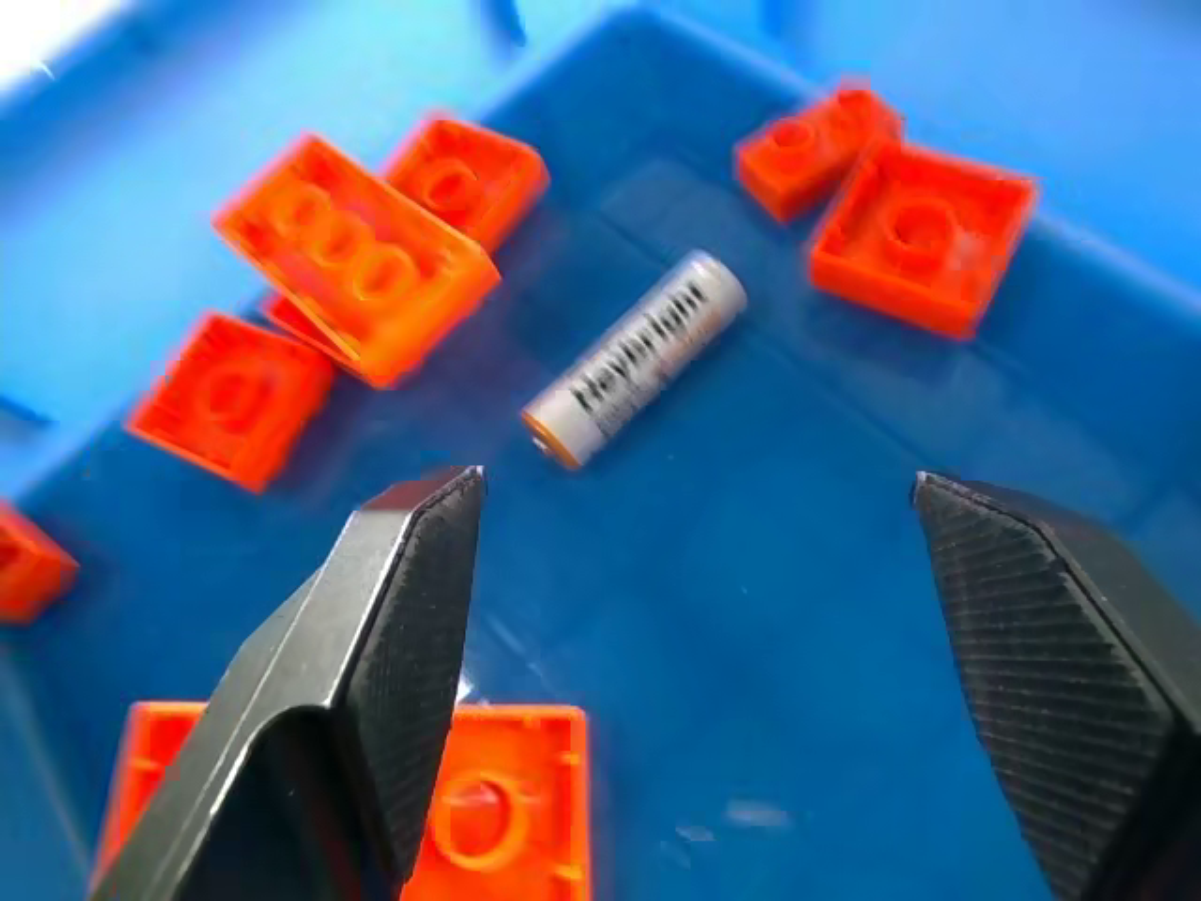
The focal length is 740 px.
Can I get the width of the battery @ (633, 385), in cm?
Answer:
1.6
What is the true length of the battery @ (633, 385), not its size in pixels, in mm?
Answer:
50
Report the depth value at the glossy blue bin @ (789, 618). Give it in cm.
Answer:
12.4
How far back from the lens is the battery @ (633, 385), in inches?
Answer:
5.6
